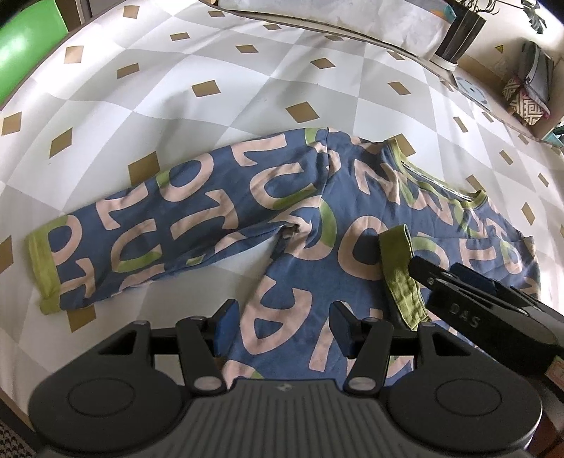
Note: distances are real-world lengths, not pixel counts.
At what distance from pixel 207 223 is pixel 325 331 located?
0.15m

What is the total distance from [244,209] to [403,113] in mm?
375

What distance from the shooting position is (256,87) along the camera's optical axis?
39.9 centimetres

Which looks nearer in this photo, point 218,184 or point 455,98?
point 218,184

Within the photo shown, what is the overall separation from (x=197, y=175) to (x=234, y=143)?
2.36 inches

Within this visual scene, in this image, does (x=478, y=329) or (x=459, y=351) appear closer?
(x=459, y=351)

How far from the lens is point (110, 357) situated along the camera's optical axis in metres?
0.06

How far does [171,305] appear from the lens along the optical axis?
22.8 centimetres

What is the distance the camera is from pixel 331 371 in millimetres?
220

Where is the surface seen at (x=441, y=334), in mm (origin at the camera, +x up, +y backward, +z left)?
(-33, -81, -58)

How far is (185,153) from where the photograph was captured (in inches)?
11.81

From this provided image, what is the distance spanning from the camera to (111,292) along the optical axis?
22.5 centimetres

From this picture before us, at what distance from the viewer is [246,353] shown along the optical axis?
0.21 meters

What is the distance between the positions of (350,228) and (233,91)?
12.12 inches

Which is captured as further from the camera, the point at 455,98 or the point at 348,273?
the point at 455,98

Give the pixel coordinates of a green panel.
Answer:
(26,46)

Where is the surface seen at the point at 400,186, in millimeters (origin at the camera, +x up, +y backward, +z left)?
(77, -319, -154)

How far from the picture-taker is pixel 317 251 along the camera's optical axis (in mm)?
260
